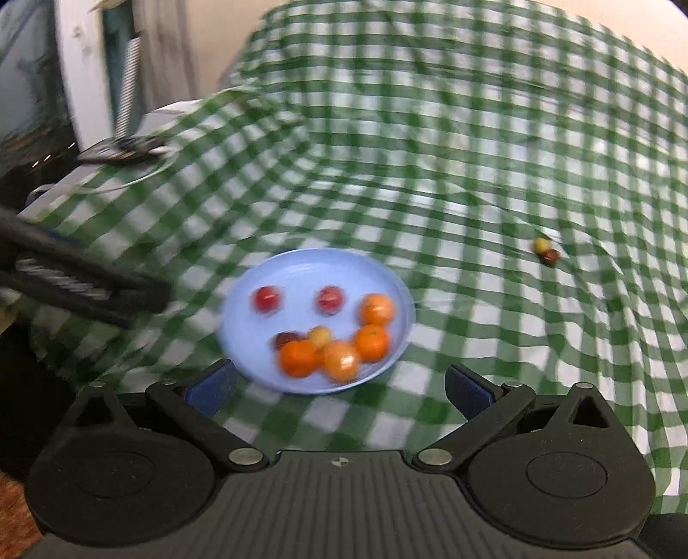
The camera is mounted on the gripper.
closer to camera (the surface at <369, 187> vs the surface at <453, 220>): surface at <453, 220>
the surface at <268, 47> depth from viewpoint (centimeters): 56.8
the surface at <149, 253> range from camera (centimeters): 33.9
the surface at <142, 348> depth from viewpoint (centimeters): 30.0
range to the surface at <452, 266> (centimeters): 41.0
